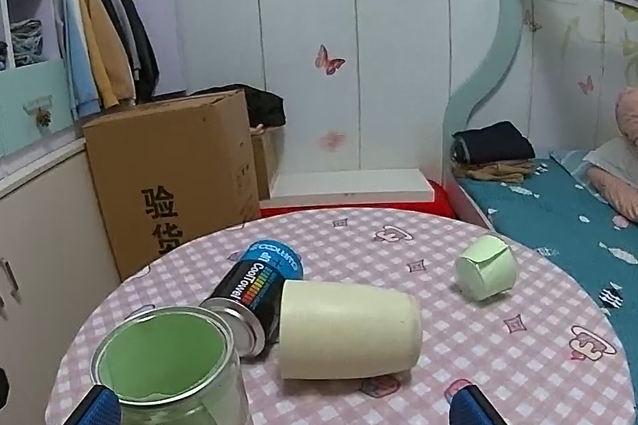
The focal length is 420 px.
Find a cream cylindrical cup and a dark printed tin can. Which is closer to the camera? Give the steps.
Cream cylindrical cup: at (339, 331), depth ≈ 29.7 cm
Dark printed tin can: at (248, 295), depth ≈ 34.9 cm
Comparison: 29.7 < 34.9
Closer: cream cylindrical cup
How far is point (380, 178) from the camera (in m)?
1.701
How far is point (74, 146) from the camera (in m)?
1.140
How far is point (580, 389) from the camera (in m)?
0.278
